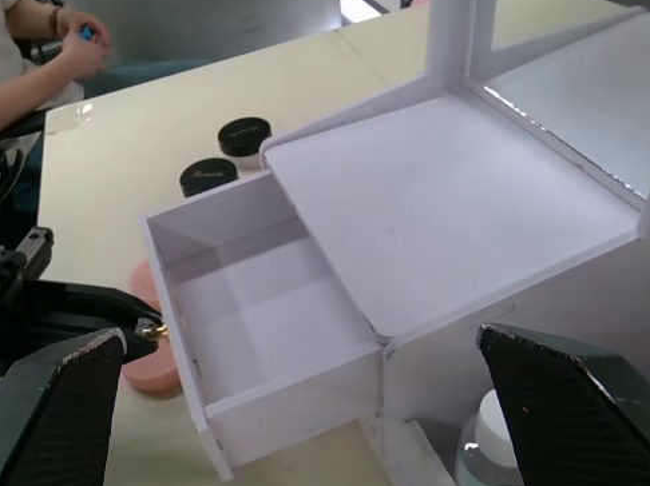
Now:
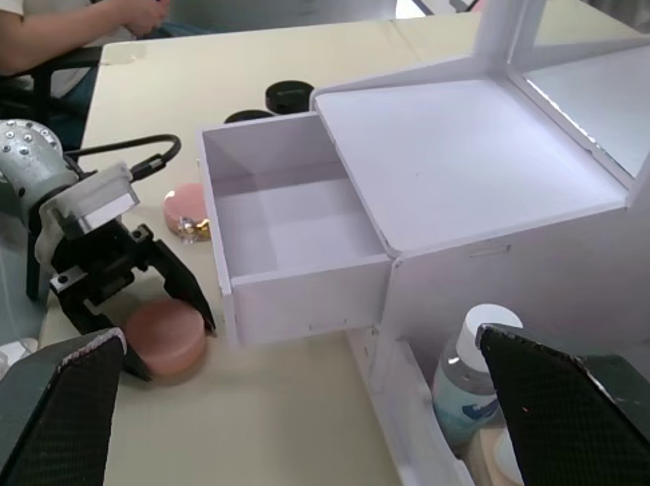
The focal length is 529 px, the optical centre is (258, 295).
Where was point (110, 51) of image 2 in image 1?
[53, 118]
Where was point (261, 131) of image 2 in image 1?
[212, 204]
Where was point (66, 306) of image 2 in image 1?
hidden
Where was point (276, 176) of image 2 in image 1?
[240, 245]
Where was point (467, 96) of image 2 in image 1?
[431, 122]
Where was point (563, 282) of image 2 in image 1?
[581, 324]
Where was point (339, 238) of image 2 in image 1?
[320, 310]
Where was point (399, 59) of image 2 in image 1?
[351, 70]
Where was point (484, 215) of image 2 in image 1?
[478, 273]
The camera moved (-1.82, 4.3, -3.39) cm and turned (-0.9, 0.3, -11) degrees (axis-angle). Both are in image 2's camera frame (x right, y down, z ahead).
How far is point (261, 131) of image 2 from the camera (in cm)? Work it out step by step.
Same point in image 1: (212, 204)
Lens distortion: small
Without the rotation = (212, 204) rotated by (0.9, -0.3, 11) degrees = (228, 188)
Disparity in y = 188 - 131 = 57 px
Pixels from centre = 188 - 295 = -107 px
Depth = (focal length * move down - pixels from centre * move ahead) / disparity = (529 * 4.3 - (-107) * (-3.39)) / 57 = (2274.7 - 362.73) / 57 = 1911.97 / 57 = 33.5 cm
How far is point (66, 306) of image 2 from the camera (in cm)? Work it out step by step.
Same point in image 1: hidden, so can't triangulate
Depth: about 35.2 cm
